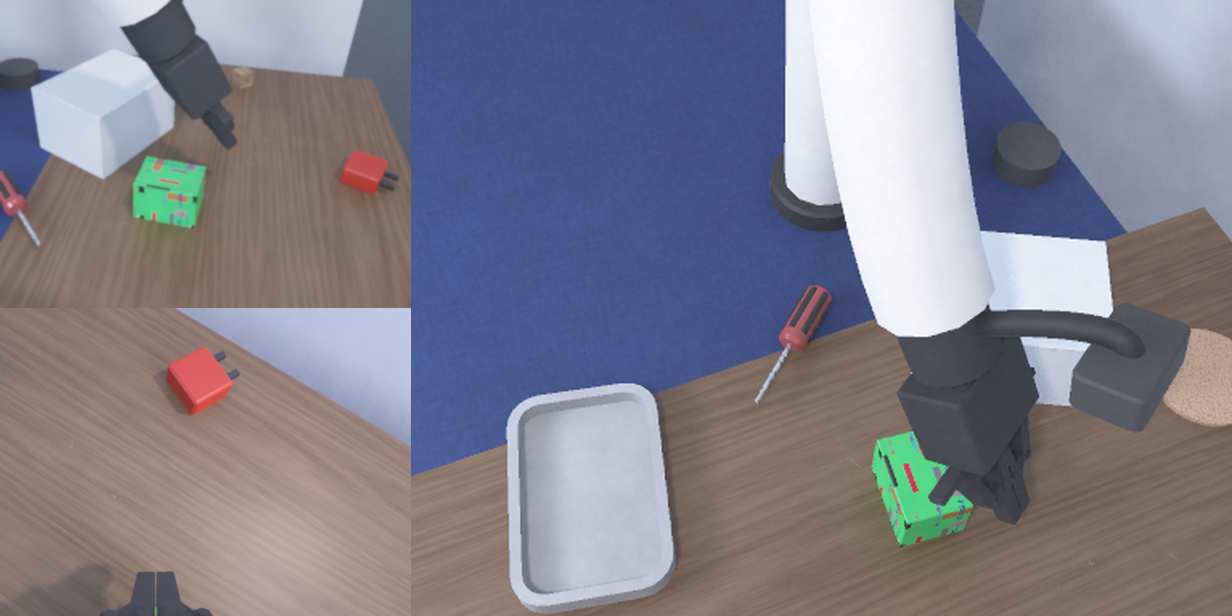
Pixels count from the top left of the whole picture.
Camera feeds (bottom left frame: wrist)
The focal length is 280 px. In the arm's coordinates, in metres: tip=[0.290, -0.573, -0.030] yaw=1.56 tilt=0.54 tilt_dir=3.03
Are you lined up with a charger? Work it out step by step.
Charger: at (199, 379)
Where the gripper would land: (150, 571)
Offset right in the image ≈ 0.040 m
Offset up in the image ≈ 0.160 m
Image right, in the arm's axes = (cos(yaw), sin(yaw)) = (cos(1.56), sin(1.56)) = (0.011, 1.000)
Image up, in the arm's axes = (-sin(yaw), cos(yaw)) = (-1.000, 0.011)
Move = offset right · image right + offset up · image up = 0.040 · (0.011, 1.000) + 0.160 · (-1.000, 0.011) = (-0.160, 0.042) m
Target = tip + move = (0.290, -0.573) + (-0.160, 0.042) = (0.130, -0.531) m
Distance to move = √((-0.160)² + 0.042²) = 0.165 m
Lined up (within 0.02 m)? 0.165 ≥ 0.02, so no
